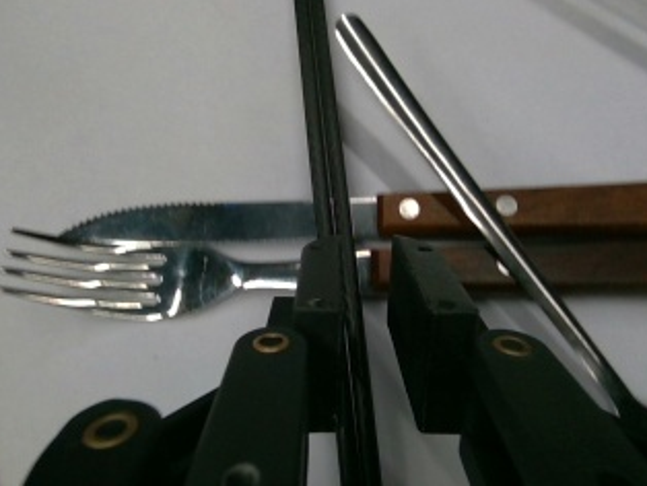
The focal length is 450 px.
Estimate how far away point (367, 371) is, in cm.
9.4
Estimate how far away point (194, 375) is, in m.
0.126
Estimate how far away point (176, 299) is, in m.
0.134
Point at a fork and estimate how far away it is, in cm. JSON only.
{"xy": [128, 281], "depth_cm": 13.8}
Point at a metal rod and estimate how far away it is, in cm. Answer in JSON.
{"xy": [355, 38], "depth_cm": 17.1}
